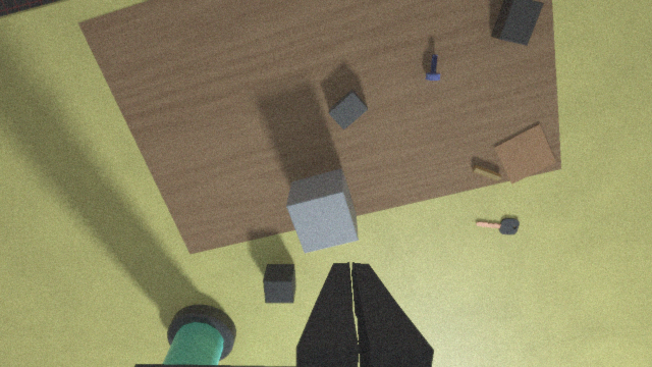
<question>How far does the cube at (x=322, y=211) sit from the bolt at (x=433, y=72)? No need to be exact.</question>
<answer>~18 cm</answer>
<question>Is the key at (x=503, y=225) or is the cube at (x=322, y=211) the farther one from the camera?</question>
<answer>The key is the farther one.</answer>
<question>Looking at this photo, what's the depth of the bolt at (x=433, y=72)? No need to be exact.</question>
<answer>Roughly 43 cm.</answer>
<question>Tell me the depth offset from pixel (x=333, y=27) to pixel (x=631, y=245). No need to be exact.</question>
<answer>By about 10 cm.</answer>
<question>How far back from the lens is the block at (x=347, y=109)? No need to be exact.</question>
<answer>I'd estimate 44 cm.</answer>
